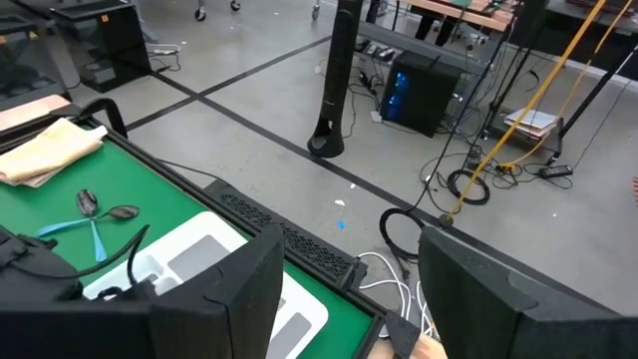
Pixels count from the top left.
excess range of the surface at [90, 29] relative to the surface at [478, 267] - 2.13 m
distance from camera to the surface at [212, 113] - 2.43 m
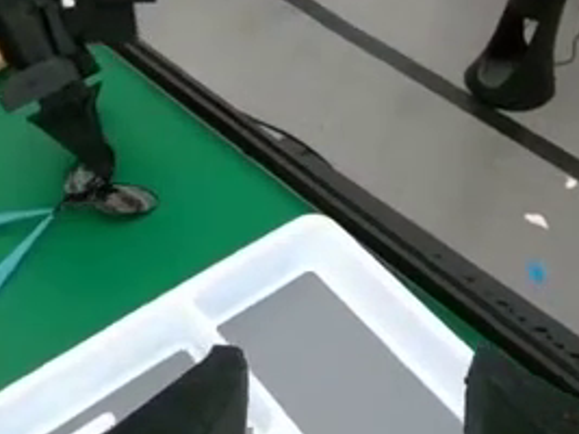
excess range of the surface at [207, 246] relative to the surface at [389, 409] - 0.09 m
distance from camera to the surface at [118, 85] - 0.69 m
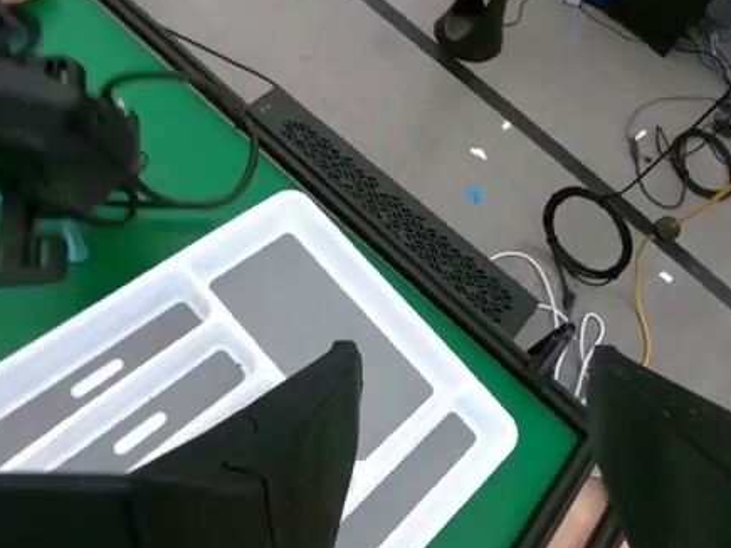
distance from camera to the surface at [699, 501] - 0.06 m
